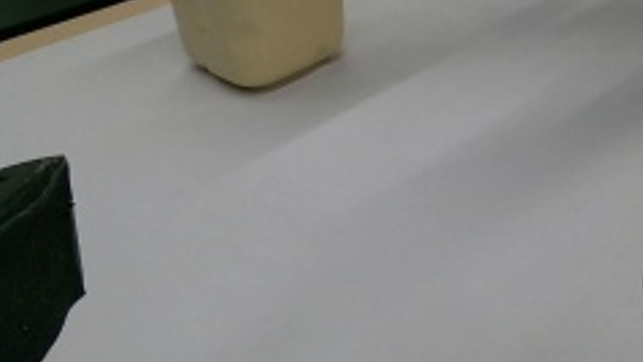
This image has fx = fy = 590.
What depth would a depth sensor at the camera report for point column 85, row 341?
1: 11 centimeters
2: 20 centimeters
2
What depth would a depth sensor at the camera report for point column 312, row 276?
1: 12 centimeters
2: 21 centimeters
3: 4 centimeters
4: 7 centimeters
2
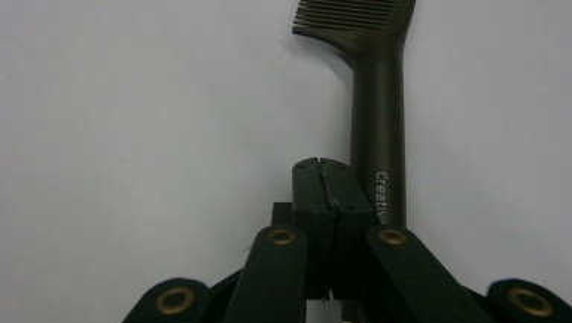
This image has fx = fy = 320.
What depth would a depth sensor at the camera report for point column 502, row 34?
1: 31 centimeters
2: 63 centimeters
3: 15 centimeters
3
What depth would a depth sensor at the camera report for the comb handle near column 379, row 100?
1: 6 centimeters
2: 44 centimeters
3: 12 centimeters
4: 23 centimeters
3
